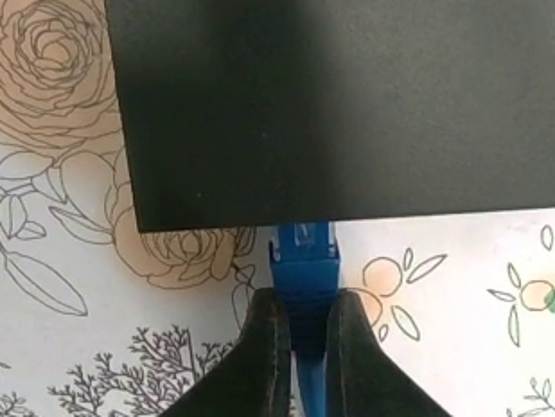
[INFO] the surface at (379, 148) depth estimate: 12 centimeters
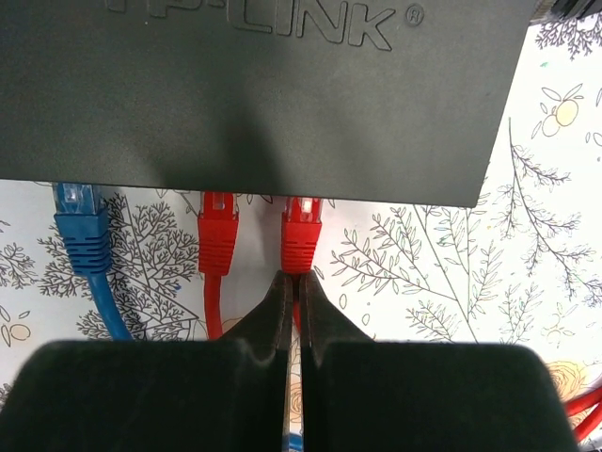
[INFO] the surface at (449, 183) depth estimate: 12 centimeters
